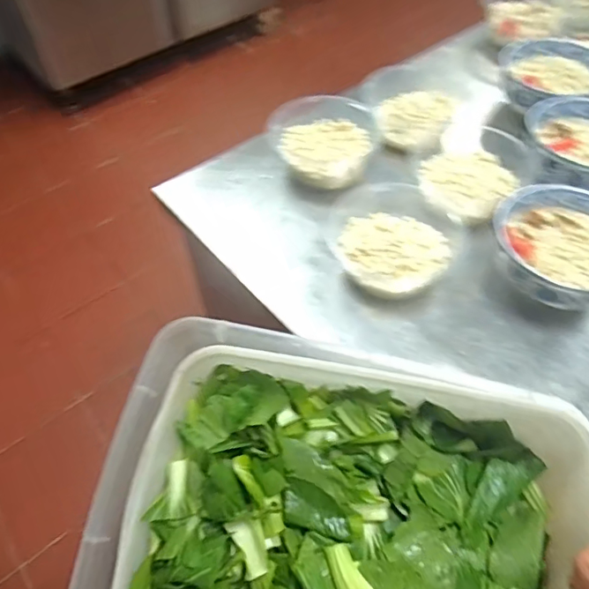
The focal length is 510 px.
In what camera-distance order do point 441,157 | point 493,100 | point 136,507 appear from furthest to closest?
point 493,100, point 441,157, point 136,507

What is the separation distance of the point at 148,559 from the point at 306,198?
0.548 metres

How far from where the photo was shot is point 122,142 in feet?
7.432

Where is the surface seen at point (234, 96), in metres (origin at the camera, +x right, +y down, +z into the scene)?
(-0.299, -0.979, 2.534)

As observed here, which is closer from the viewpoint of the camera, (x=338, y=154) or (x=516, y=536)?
(x=516, y=536)

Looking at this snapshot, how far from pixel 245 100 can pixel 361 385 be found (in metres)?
2.407

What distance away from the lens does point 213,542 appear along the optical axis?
37.0 centimetres

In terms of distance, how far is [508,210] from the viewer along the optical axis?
64.9cm

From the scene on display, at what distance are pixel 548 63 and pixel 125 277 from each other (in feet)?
4.275

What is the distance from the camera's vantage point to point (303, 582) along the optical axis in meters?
0.373

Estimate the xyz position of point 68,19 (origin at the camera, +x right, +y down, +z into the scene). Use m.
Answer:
(-0.886, -1.076, 2.007)

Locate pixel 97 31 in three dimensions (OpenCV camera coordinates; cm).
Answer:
(-80.7, -107.8, 209.7)

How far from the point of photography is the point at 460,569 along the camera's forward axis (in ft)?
1.295

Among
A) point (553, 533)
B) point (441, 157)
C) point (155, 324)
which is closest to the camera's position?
point (553, 533)

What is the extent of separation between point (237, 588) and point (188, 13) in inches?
97.22

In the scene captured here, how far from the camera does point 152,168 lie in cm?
221.7

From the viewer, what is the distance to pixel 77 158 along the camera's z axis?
7.057ft

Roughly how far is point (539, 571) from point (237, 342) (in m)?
0.295

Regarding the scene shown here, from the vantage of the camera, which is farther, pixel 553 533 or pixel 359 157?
pixel 359 157

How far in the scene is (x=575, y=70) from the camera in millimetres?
866

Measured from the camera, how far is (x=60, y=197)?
1.951 m

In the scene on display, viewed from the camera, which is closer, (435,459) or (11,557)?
(435,459)

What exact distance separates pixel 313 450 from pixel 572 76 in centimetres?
80.7
